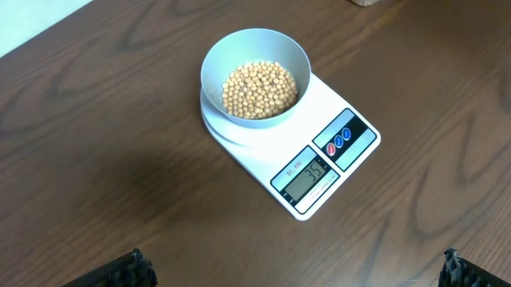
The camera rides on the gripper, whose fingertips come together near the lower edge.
The range from the camera to the bowl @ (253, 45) is 14.2 inches.
Lining the jaws up with the bowl requires a translation of 2.1 inches to the left and 1.7 inches up.
The forward distance from the fingertips along the gripper's pointing direction to the scale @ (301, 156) is 10.4 inches.
The distance separating the display from the fingertips is 10.7 inches.
